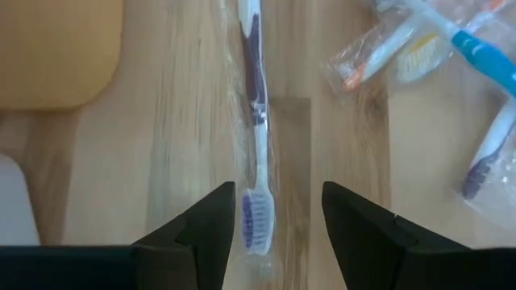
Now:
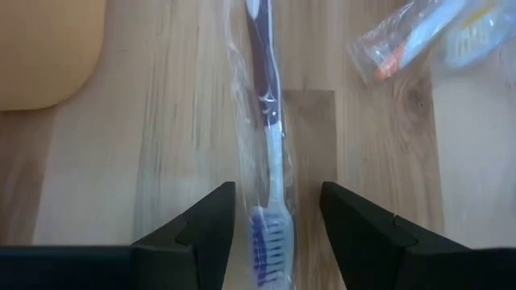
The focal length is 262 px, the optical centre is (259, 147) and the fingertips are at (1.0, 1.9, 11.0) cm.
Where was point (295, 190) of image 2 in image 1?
[277, 176]
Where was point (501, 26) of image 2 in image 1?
[439, 51]
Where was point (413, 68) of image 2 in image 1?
[372, 82]
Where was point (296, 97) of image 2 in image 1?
[279, 102]
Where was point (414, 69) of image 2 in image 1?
[374, 82]
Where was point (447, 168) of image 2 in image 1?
[396, 161]
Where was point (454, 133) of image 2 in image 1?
[402, 133]
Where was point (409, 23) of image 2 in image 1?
[370, 46]
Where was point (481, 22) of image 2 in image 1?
[423, 49]
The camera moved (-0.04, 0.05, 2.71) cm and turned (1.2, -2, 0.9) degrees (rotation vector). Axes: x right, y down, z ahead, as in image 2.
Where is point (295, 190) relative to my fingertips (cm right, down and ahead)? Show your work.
Match in image 1: (277, 176)
Lens distortion: small
Without the rotation = (277, 176) rotated by (-1.2, 2, -0.9) degrees = (287, 181)
Shift in y = 181 − 190 = -9 px, too small to triangulate
Estimated depth ≈ 10.6 cm
Right of the camera = (x − centre x) × depth ÷ focal length = (295 − 259) × 10.6 ÷ 262 = 1.5 cm
Down from the camera = (y − centre y) × depth ÷ focal length = (190 − 147) × 10.6 ÷ 262 = 1.7 cm
From the fingertips = (right, down, depth) − fingertips = (1.5, 1.7, 10.6) − (1.0, 1.9, 11.0) = (0.5, -0.2, -0.4) cm
Would closing now pinch that exact spot? yes
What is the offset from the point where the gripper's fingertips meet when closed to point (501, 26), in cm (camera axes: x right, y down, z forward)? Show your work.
Match in image 1: (439, 51)
Lens distortion: small
Without the rotation = (439, 51) rotated by (-1.2, 2, -0.9) degrees = (450, 52)
Shift in x = 450 − 501 = -51 px
Pixels from centre = 450 − 259 = 191 px
Depth = (focal length × move right − pixels from centre × move ahead) ÷ shift = (262 × (-0.04) − 191 × 2.71) ÷ (-51) = (-10.48 − 517.61) ÷ (-51) = -528.09 ÷ (-51) = 10.4 cm
Right of the camera = (x − centre x) × depth ÷ focal length = (501 − 259) × 10.4 ÷ 262 = 9.6 cm
Down from the camera = (y − centre y) × depth ÷ focal length = (26 − 147) × 10.4 ÷ 262 = -4.8 cm
From the fingertips = (right, down, depth) − fingertips = (9.6, -4.8, 10.4) − (1.0, 1.9, 11.0) = (8.6, -6.7, -0.6) cm
Would closing now pinch that exact spot? no
